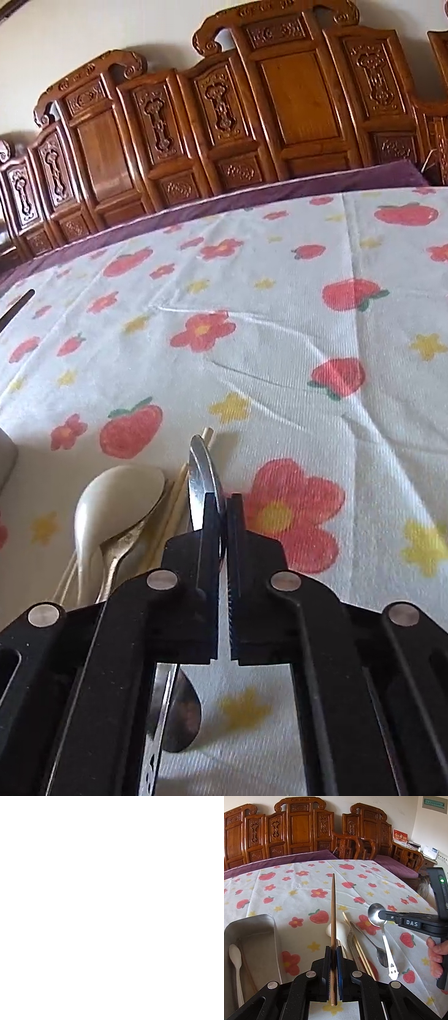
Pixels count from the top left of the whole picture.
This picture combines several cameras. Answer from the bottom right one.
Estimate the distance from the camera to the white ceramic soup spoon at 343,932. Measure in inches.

The camera depth at the white ceramic soup spoon at 343,932 is 9.8 inches.

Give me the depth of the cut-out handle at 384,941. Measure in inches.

The camera depth at the cut-out handle at 384,941 is 10.1 inches.

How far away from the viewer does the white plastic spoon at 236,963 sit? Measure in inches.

Measured from the camera, the white plastic spoon at 236,963 is 6.4 inches away.

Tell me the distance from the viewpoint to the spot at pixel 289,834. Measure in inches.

The range from the camera to the spot at pixel 289,834 is 39.3 inches.

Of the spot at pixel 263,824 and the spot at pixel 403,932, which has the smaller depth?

Of the spot at pixel 263,824 and the spot at pixel 403,932, the camera is closer to the spot at pixel 403,932.

